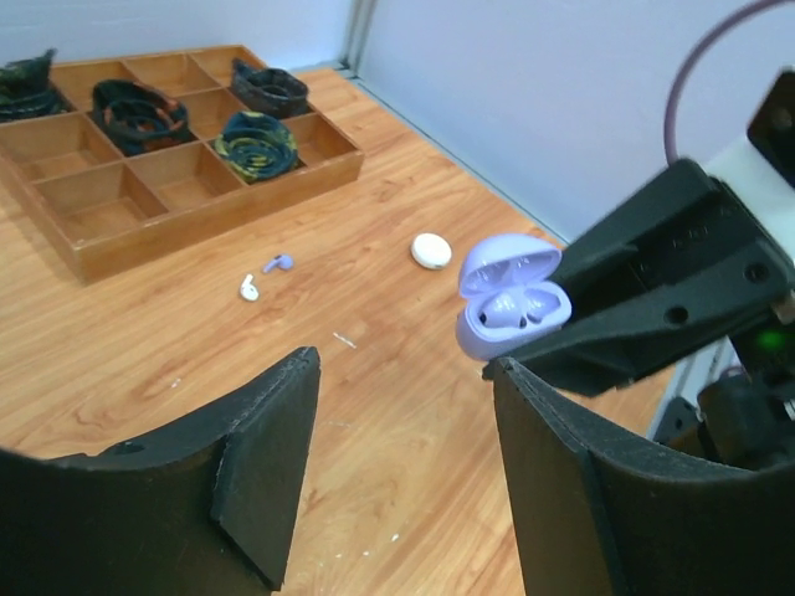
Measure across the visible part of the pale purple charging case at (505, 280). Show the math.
Real size ≈ 4.3 cm
Endpoints: (497, 236), (518, 345)
Apparent size = √((518 − 497)² + (345 − 236)²) = 111 px
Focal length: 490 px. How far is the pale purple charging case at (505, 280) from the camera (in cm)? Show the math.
Depth = focal length × real size ÷ apparent size = 490 × 4.3 ÷ 111 = 19.0 cm
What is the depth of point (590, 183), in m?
0.733
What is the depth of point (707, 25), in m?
0.560
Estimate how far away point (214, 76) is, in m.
0.647
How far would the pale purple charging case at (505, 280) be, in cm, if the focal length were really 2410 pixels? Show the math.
Depth = focal length × real size ÷ apparent size = 2410 × 4.3 ÷ 111 = 93.4 cm
